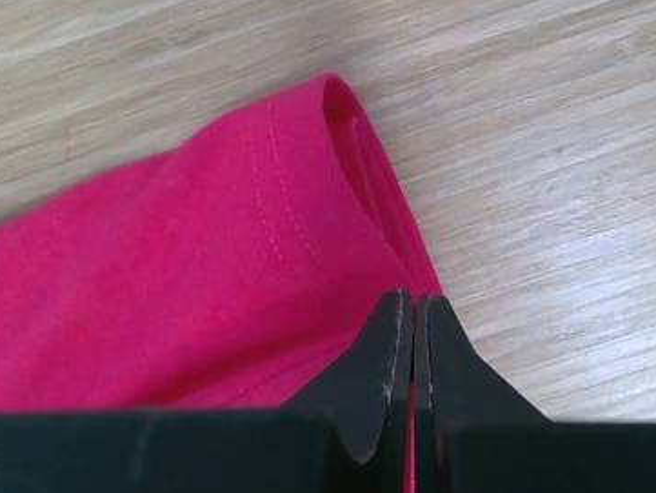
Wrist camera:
The spot at x=68, y=381 appears at a camera distance of 19.8 centimeters.
The distance between the camera and the spot at x=129, y=171 comes out to 19.2 centimeters.
From the viewpoint of this photo, the spot at x=284, y=335 is 19.0 centimeters away.
